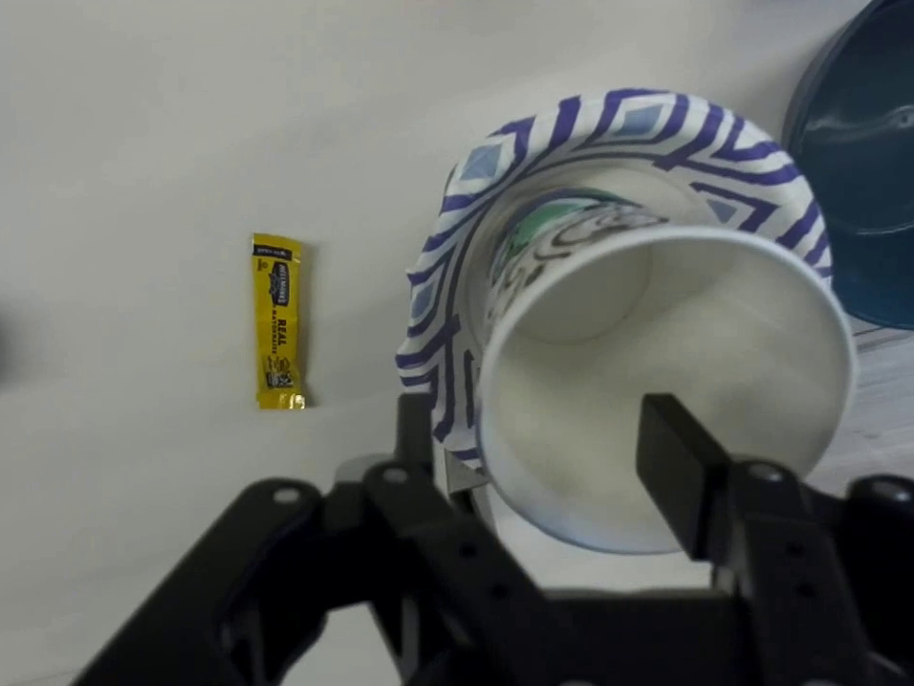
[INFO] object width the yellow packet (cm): 2.7
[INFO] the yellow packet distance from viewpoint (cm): 39.5
